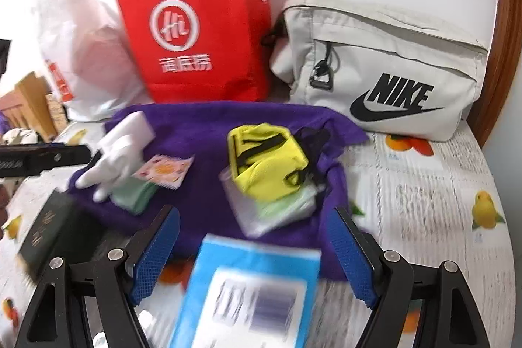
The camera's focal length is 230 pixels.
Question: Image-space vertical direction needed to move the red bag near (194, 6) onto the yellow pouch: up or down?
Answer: down

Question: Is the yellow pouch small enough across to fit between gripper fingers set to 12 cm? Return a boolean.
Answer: true

